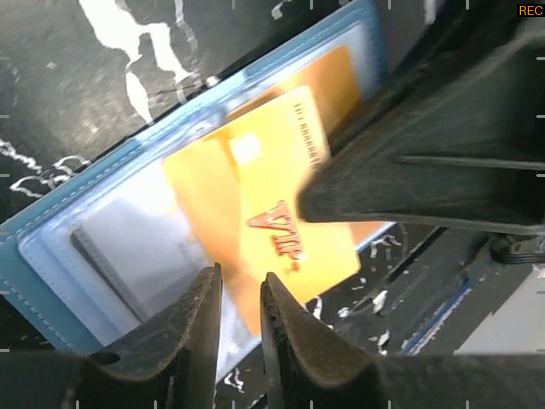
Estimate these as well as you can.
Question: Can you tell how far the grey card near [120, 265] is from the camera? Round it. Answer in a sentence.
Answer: Measured from the camera, the grey card near [120, 265] is 13 centimeters away.

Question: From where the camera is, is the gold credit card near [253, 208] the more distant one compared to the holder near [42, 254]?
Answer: Yes

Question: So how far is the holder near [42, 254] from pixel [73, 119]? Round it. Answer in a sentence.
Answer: A string stretched from the holder near [42, 254] to pixel [73, 119] would measure 4 centimeters.

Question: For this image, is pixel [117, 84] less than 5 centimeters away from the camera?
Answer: No

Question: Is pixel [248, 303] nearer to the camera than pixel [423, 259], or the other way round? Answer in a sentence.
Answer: In the comparison between pixel [423, 259] and pixel [248, 303], the closer to the camera is pixel [248, 303].

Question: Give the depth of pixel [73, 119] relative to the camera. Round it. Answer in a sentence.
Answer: The picture puts pixel [73, 119] at a depth of 12 centimeters.

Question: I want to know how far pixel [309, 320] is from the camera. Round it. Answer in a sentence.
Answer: Pixel [309, 320] sits 10 centimeters from the camera.

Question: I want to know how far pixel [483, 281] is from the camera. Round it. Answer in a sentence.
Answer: The camera's distance to pixel [483, 281] comes out to 33 centimeters.

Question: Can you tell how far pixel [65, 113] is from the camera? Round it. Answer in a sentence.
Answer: Measured from the camera, pixel [65, 113] is 12 centimeters away.

